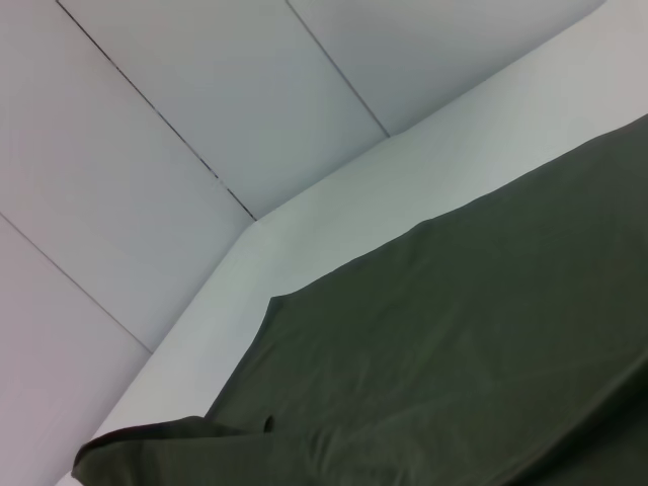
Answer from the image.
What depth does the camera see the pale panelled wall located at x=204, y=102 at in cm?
114.3 centimeters.
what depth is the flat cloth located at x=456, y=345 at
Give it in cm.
44.3 centimeters.
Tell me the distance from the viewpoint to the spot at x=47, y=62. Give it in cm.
106.3 centimeters.
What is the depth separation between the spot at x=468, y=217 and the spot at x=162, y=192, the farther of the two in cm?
55.8 centimeters.
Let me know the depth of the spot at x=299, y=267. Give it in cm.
84.0 centimeters.
